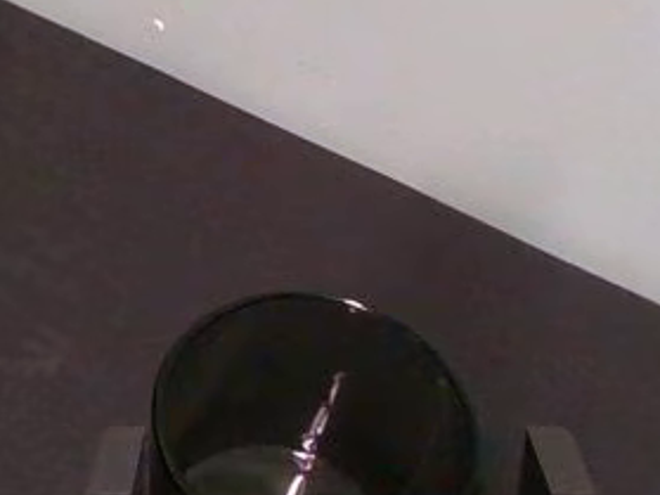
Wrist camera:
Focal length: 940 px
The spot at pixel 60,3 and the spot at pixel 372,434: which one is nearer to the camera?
The spot at pixel 372,434 is in front.
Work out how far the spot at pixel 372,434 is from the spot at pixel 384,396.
Estimated: 1.2 centimeters.
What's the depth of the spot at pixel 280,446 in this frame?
24.7 centimeters, roughly.
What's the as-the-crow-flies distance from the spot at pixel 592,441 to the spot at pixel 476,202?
It's about 9.9 centimeters.
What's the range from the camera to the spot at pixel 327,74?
It's 33.6 centimeters away.
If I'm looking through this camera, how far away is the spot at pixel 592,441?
27.5 centimeters or so.
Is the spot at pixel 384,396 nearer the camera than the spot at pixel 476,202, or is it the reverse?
The spot at pixel 384,396 is closer to the camera.
